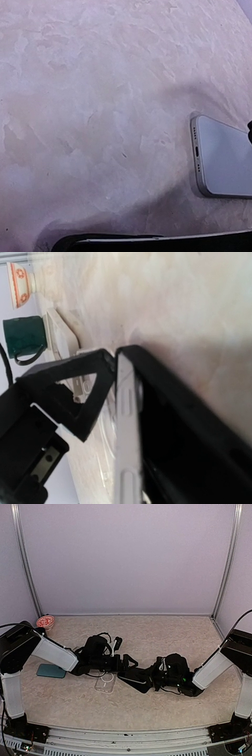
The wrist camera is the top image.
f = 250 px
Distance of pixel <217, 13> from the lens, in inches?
14.2 inches
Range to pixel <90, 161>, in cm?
14.3 centimetres
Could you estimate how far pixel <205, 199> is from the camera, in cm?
18.9 centimetres
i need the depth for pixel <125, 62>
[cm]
19.0 centimetres
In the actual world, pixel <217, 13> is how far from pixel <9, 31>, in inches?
13.1 inches
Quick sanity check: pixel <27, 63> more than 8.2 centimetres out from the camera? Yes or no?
yes
